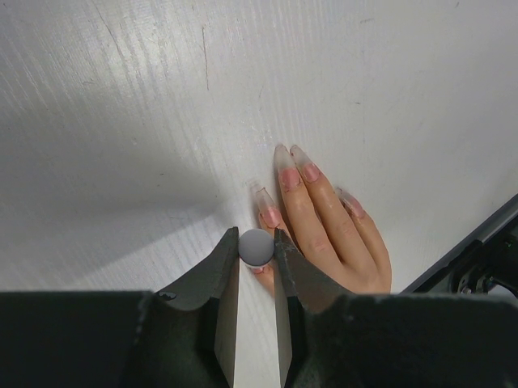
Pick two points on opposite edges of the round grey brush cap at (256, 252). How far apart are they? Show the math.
True span: about 1.6 cm
Endpoints: (256, 229), (256, 267)
Span in the image = 267 - 229 = 38 px
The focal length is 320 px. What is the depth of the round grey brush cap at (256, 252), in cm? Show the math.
Depth = focal length * true span / span in the image = 320 * 1.6 / 38 = 13.5 cm
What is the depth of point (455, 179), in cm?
29.7
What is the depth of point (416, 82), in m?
0.209
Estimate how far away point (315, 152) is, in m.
0.183
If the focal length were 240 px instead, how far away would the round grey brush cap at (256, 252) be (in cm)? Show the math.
Depth = focal length * true span / span in the image = 240 * 1.6 / 38 = 10.1 cm
